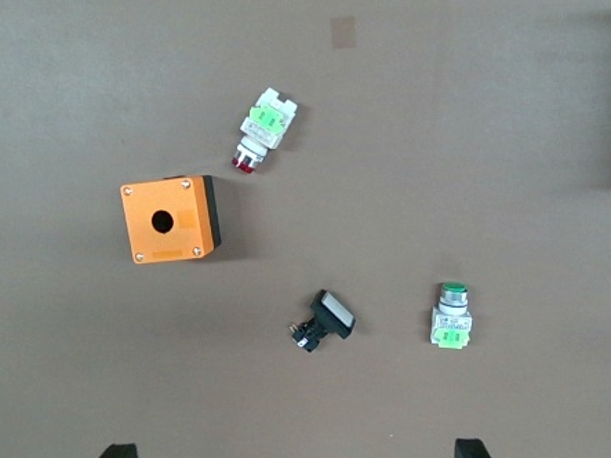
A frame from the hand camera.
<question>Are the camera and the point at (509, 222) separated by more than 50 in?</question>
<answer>No.</answer>
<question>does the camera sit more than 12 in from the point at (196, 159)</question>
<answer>Yes.</answer>
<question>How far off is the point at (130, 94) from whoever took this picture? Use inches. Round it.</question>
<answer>22</answer>
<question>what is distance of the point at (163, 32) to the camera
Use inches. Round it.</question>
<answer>22</answer>
